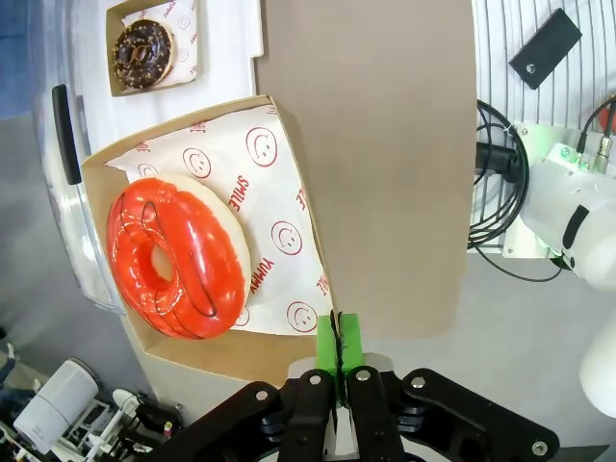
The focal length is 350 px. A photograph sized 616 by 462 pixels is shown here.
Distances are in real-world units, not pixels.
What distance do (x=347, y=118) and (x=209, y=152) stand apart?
10.68 inches

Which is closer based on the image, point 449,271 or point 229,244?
point 229,244

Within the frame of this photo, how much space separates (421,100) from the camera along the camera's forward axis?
14.49 inches

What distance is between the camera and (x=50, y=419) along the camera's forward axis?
6.087 ft

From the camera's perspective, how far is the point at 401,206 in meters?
0.427

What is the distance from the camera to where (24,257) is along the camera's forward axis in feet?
6.387

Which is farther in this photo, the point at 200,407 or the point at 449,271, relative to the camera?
the point at 200,407

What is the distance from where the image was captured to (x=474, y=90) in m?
0.349

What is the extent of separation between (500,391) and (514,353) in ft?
0.882

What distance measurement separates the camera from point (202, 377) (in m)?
2.000

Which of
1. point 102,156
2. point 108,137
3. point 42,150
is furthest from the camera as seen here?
point 108,137

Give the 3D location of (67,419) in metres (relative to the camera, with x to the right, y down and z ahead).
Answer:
(-1.879, 1.441, 2.004)

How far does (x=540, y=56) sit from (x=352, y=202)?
388mm

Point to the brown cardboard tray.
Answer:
(217, 352)

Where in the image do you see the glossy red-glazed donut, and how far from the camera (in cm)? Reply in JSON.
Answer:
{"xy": [177, 255], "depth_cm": 14.8}

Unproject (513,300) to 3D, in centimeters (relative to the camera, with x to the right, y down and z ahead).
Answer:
(81.4, 25.5, 119.3)

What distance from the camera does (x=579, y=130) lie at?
436 millimetres

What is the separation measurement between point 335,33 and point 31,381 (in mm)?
4696

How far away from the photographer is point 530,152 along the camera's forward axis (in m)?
0.466
